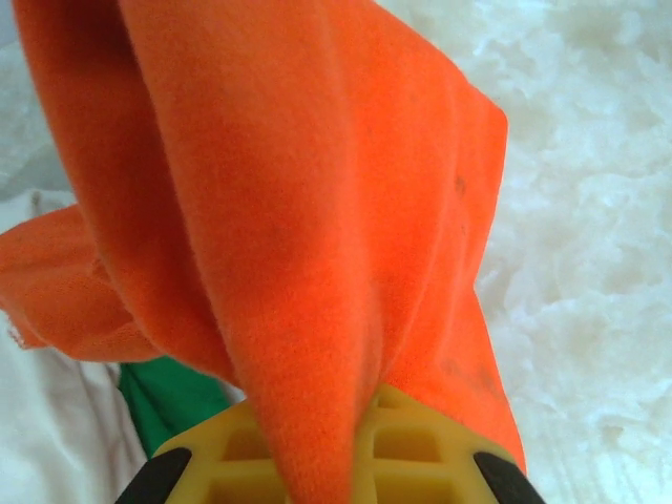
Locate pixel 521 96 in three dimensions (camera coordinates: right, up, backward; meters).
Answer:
(0.130, 0.108, -0.277)

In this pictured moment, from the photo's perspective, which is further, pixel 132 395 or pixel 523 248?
pixel 523 248

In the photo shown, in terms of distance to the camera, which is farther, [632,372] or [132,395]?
[632,372]

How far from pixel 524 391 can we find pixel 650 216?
133 millimetres

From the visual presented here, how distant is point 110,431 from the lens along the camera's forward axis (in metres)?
0.188

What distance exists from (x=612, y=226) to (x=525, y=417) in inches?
5.06

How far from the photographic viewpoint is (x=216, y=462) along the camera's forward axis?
6.1cm

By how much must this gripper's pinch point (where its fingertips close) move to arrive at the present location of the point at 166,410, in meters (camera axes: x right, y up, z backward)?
(-0.087, -0.048, -0.125)

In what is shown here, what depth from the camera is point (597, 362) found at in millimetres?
239

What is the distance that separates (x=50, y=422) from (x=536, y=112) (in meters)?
0.322

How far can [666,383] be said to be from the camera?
0.232m

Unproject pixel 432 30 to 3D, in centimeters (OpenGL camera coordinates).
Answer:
(7.4, 16.2, -29.5)

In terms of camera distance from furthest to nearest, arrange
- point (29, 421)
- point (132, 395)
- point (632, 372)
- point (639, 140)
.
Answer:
point (639, 140) > point (632, 372) > point (132, 395) > point (29, 421)

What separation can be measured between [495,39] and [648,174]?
0.135 meters

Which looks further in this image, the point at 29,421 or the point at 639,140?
the point at 639,140

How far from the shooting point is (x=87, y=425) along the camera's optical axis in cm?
18.2

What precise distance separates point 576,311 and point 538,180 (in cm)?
8.5

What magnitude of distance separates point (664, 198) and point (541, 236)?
3.04 inches

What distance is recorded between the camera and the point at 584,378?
0.238m

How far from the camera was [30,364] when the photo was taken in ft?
0.588

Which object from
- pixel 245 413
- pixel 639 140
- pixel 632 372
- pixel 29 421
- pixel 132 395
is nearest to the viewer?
pixel 245 413

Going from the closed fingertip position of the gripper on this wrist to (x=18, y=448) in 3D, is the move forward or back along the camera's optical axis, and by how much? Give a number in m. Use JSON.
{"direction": "forward", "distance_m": 0.077}

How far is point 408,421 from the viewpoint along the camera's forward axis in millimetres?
73

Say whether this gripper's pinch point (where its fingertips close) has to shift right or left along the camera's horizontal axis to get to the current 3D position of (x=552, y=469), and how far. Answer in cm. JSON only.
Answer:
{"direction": "right", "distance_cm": 12.6}

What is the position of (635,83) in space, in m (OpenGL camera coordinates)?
(0.201, 0.113, -0.268)

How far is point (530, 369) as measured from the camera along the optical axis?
243 mm

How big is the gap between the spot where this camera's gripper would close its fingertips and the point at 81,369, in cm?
15.7
